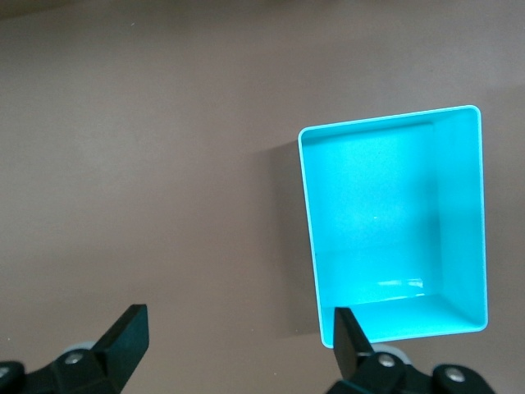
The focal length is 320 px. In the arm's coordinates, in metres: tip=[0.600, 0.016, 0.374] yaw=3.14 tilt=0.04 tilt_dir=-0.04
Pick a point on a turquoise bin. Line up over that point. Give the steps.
Turquoise bin: pixel (392, 184)
Going straight down, the gripper lands at: (264, 207)
Error right in the picture ≈ 0.216 m
Error up in the picture ≈ 0.036 m
Picture right, in the arm's axes = (cos(yaw), sin(yaw)) = (cos(3.14), sin(3.14)) = (-1.000, 0.002)
Picture up, in the arm's axes = (-sin(yaw), cos(yaw)) = (-0.002, -1.000)
Move = error right * picture right + error up * picture up = 0.216 * (-1.000, 0.002) + 0.036 * (-0.002, -1.000) = (-0.216, -0.036) m
New position = tip + move = (0.600, 0.016) + (-0.216, -0.036) = (0.384, -0.020) m
Length of the move = sqrt((-0.216)^2 + (-0.036)^2) = 0.219 m
Lined up to begin with (within 0.02 m)? 0.219 >= 0.02, so no
